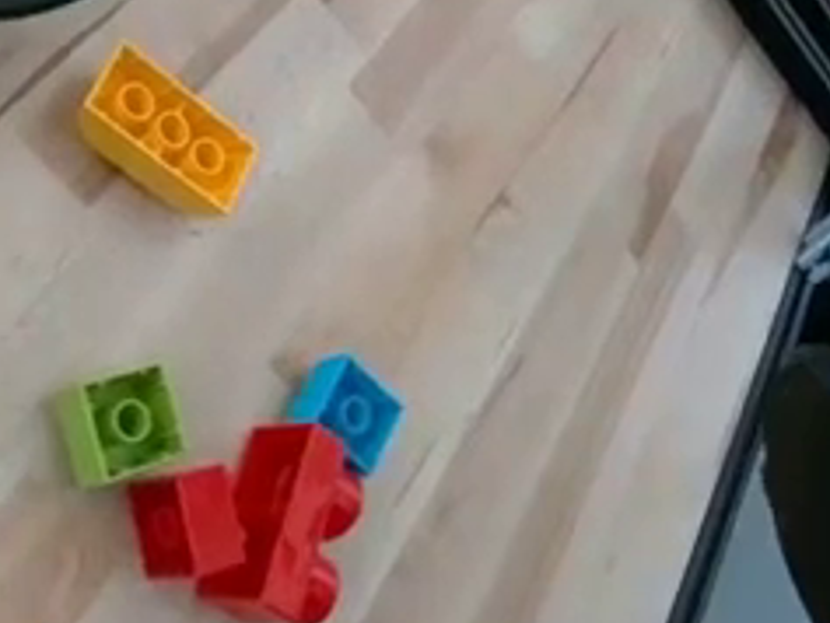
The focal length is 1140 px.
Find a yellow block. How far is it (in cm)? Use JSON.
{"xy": [162, 124], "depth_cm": 40.0}
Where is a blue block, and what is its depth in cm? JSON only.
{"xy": [344, 407], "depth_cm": 40.5}
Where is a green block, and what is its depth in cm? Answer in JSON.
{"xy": [124, 418], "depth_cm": 36.3}
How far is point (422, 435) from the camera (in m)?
0.45
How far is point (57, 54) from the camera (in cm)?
40.3
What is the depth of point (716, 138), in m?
0.64
